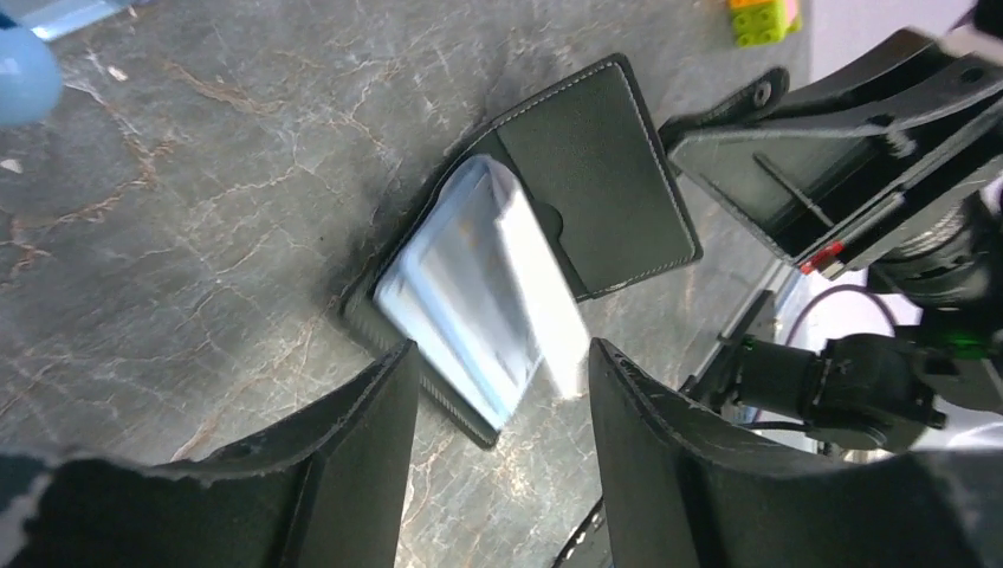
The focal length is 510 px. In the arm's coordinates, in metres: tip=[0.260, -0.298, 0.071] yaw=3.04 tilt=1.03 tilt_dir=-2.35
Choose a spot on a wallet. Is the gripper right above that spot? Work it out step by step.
Wallet: at (576, 142)
Going straight down, the gripper lands at: (412, 325)
Offset right in the picture ≈ 0.069 m
Offset up in the picture ≈ 0.065 m
Picture right, in the arm's axes = (cos(yaw), sin(yaw)) = (cos(3.04), sin(3.04)) = (-0.995, 0.101)
Picture up, in the arm's axes = (-sin(yaw), cos(yaw)) = (-0.101, -0.995)
Move = offset right * picture right + offset up * picture up = 0.069 * (-0.995, 0.101) + 0.065 * (-0.101, -0.995) = (-0.075, -0.058) m
Goal = tip + move = (0.260, -0.298) + (-0.075, -0.058) = (0.185, -0.356) m
Length of the move = sqrt((-0.075)^2 + (-0.058)^2) = 0.095 m
Lined up (within 0.02 m)? 0.095 >= 0.02, so no
